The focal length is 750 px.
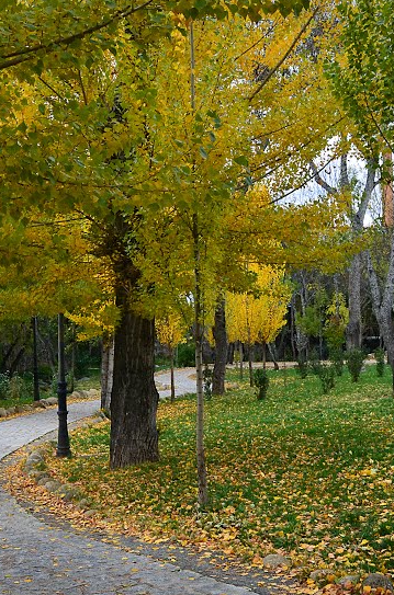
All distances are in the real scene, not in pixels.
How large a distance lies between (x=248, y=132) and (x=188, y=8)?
4.33 m

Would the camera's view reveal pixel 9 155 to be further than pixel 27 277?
No

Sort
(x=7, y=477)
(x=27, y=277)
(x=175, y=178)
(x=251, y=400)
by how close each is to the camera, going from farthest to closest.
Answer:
(x=251, y=400) > (x=7, y=477) > (x=27, y=277) > (x=175, y=178)

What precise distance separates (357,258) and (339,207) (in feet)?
55.0

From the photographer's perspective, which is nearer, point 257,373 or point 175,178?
point 175,178

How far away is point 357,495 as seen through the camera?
7.78m

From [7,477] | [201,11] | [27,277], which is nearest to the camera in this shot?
[201,11]

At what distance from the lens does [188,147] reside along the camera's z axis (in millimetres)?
5597

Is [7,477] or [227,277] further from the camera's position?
[7,477]

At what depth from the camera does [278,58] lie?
1048cm

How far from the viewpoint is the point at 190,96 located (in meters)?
7.75

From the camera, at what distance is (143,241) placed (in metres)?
8.25

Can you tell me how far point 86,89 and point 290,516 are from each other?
5.07m

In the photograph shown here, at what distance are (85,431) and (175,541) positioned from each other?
9.21 m

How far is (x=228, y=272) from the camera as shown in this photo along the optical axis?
9054 mm

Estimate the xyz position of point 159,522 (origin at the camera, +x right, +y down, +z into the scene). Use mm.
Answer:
(-402, 2427, 7894)

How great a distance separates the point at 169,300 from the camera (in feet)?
26.8

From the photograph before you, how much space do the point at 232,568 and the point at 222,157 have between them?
387cm

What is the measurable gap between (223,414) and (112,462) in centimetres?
554

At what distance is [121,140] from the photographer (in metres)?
6.06

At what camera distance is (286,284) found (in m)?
22.3

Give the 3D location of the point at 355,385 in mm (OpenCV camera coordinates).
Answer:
(4140, 2323, 19680)

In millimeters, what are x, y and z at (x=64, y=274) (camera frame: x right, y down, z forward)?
(-1677, -285, 9368)
